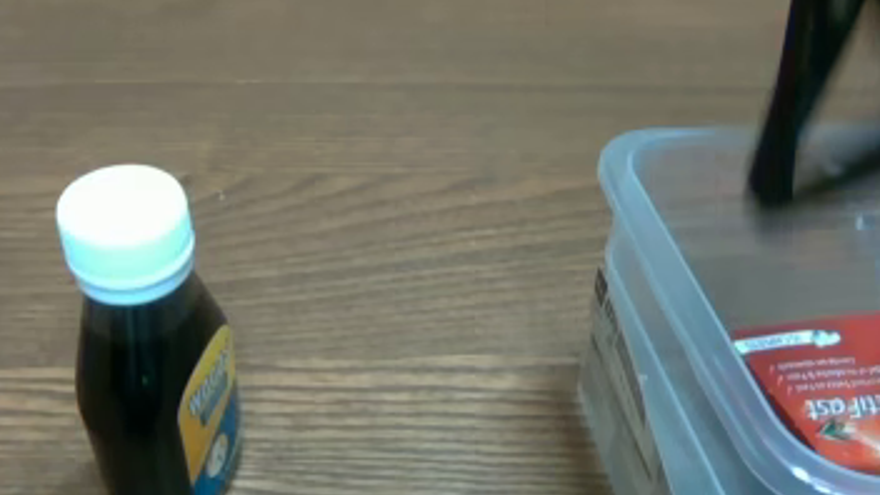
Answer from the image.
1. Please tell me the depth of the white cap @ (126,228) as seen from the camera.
It's roughly 18.0 centimetres from the lens.
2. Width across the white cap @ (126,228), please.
2.8 centimetres or so.
